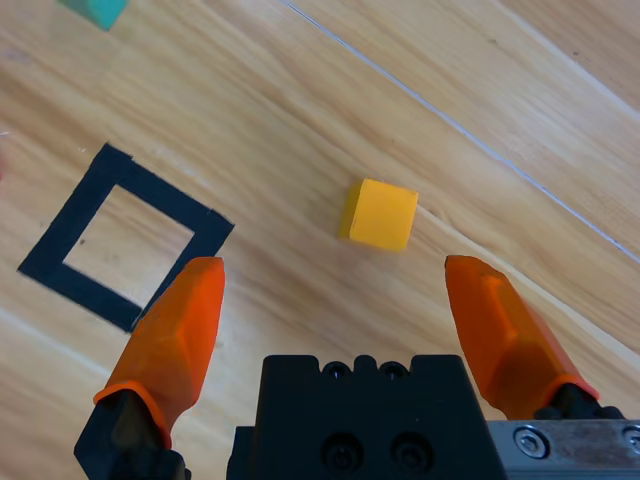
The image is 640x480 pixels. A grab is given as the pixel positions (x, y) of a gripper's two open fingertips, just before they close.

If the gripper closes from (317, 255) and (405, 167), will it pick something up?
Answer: Yes

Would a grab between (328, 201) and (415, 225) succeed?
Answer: Yes

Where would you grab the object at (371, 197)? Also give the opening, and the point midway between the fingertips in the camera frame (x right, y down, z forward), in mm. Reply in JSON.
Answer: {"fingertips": [[359, 172], [384, 262]], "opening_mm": 66, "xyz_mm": [37, -22, 278]}

